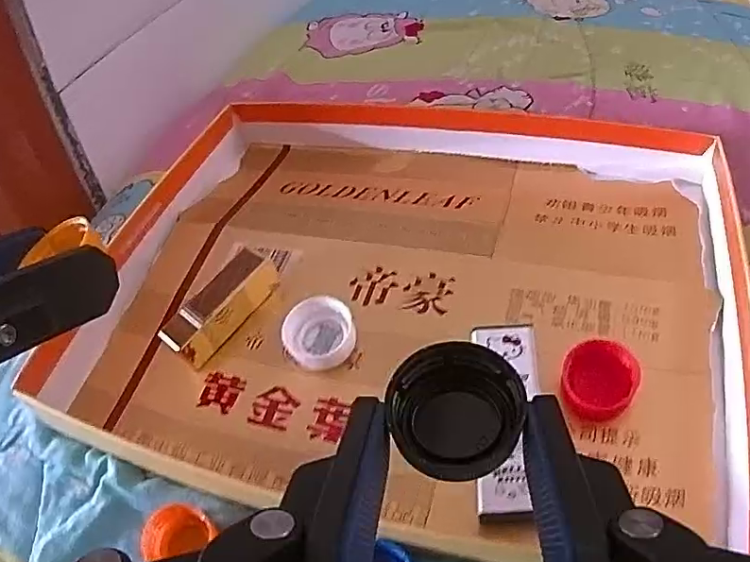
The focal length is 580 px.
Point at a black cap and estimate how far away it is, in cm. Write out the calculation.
Location: (458, 423)
Edges: (456, 341), (456, 482)
Apparent size = 482 - 341 = 141 px
True size ≈ 3.2 cm
Depth = focal length * true size / apparent size = 580 * 3.2 / 141 = 13.2 cm
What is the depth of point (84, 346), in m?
0.24
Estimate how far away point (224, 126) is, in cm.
34.3
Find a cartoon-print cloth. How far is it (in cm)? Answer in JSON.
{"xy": [560, 48], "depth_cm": 44.8}
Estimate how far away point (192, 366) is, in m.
0.24
